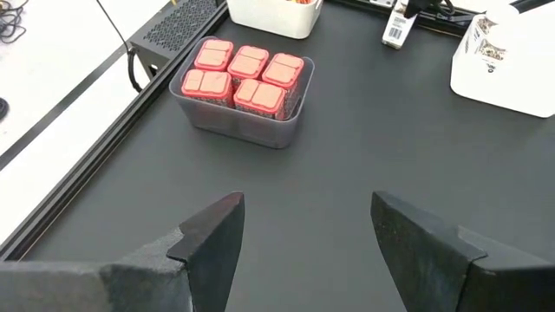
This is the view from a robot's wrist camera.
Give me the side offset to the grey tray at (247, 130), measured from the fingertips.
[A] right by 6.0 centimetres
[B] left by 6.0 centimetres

B

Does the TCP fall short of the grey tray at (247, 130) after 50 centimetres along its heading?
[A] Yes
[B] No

B

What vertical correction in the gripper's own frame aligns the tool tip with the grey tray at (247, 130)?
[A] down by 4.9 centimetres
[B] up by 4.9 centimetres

A

